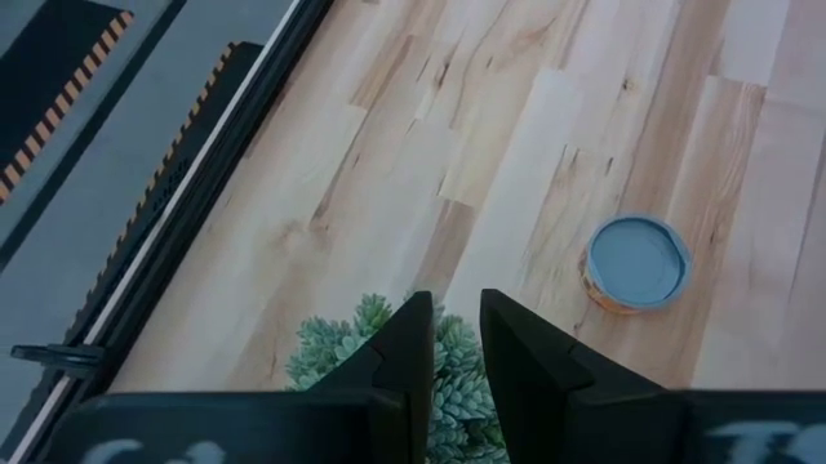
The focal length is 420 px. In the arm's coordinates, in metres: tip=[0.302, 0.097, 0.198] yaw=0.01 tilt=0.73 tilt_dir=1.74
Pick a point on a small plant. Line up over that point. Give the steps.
Small plant: pixel (457, 395)
Where the gripper would land: (468, 349)
Gap right in the image ~ -0.005 m
Gap up in the image ~ -0.020 m
Image right, in the arm's axes = (cos(yaw), sin(yaw)) = (cos(0.01), sin(0.01)) = (1.000, 0.010)
Image up, in the arm's axes = (-sin(yaw), cos(yaw)) = (-0.010, 1.000)
Move = gap right * image right + gap up * image up = -0.005 * (1.000, 0.010) + (-0.020) * (-0.010, 1.000) = (-0.005, -0.020) m
New position = tip + move = (0.302, 0.097) + (-0.005, -0.020) = (0.297, 0.077) m
Length of the move = sqrt((-0.005)**2 + (-0.020)**2) = 0.021 m
Lined up already (within 0.02 m)? 0.021 >= 0.02, so no
